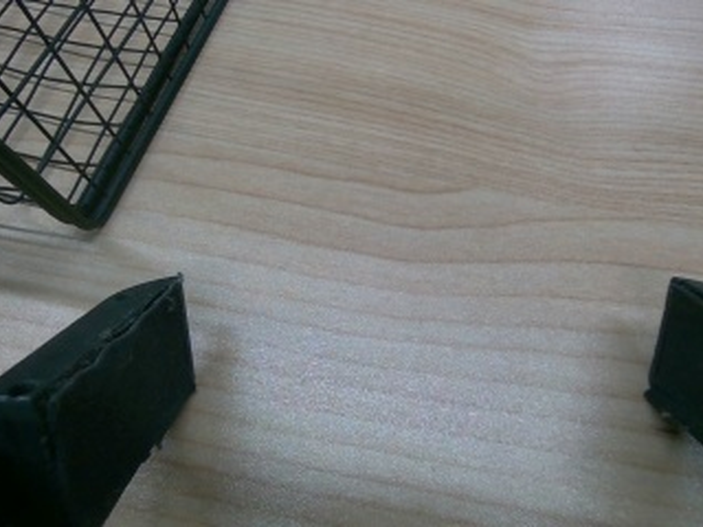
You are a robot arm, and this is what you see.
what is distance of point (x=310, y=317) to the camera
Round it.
10 cm
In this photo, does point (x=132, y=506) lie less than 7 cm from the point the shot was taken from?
no
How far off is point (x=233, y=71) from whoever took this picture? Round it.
14 cm
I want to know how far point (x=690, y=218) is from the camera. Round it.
11 cm
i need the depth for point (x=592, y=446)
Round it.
9 cm
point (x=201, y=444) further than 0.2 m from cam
no
